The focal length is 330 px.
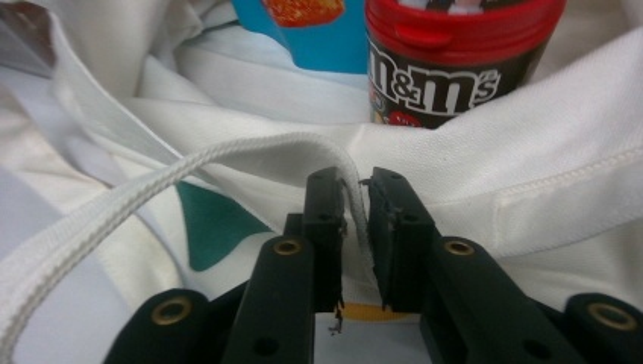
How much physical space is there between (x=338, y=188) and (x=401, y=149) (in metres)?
0.028

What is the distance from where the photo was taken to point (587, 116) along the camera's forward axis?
0.277 feet

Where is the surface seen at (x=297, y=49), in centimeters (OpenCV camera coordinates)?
(-1.3, -8.0, 19.7)

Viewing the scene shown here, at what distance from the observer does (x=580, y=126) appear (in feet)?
0.279

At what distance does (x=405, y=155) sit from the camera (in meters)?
0.105

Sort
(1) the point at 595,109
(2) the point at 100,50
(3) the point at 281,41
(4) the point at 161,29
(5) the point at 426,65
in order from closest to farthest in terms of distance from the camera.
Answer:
(1) the point at 595,109 < (5) the point at 426,65 < (2) the point at 100,50 < (4) the point at 161,29 < (3) the point at 281,41

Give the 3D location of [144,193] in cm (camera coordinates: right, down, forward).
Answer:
(-4.7, 0.3, 8.7)

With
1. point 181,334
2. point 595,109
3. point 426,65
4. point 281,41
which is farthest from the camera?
point 281,41

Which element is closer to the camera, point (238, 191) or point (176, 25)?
point (238, 191)

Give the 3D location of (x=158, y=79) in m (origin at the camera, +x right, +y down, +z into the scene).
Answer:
(-0.083, -0.053, 0.167)

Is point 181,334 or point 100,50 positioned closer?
point 181,334

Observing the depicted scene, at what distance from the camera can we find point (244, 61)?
0.219m

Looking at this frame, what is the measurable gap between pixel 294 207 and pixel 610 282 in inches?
3.83

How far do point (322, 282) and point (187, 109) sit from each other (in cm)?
9.7

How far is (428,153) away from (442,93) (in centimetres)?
2.6

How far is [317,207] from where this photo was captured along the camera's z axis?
0.081 m

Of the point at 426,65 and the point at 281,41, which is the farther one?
the point at 281,41

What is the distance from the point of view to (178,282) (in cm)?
12.5

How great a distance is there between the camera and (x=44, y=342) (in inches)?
5.41

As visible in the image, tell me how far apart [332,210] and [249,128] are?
0.217 ft

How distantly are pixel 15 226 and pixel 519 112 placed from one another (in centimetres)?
23.7

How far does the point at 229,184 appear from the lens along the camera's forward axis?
112 millimetres

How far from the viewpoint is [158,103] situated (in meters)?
0.137
